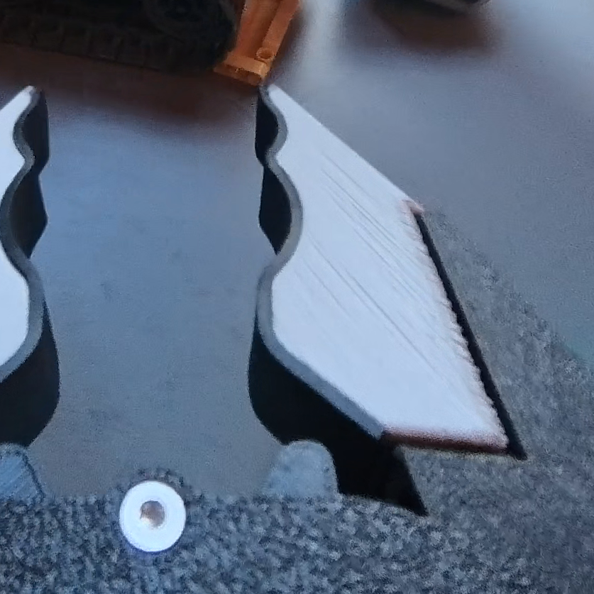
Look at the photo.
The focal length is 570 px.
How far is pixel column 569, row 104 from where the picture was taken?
26.4 centimeters.

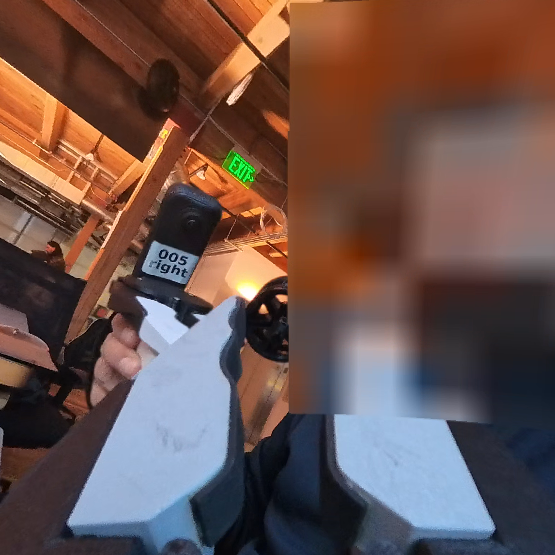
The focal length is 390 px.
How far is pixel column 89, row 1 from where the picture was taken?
369.3 centimeters.

